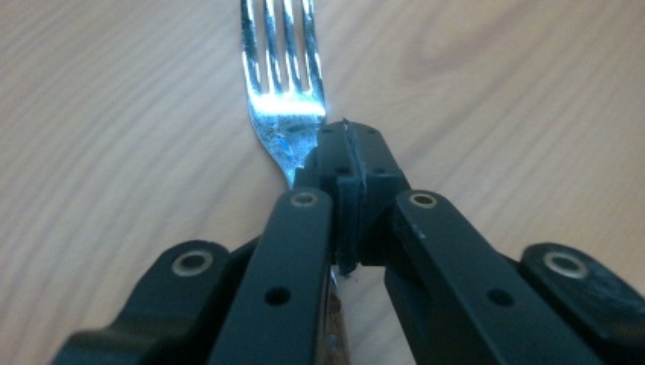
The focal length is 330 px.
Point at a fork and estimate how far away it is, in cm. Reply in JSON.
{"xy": [285, 96], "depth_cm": 10.4}
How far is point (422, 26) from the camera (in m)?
0.115
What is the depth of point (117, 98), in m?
0.095
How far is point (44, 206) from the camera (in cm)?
9.0
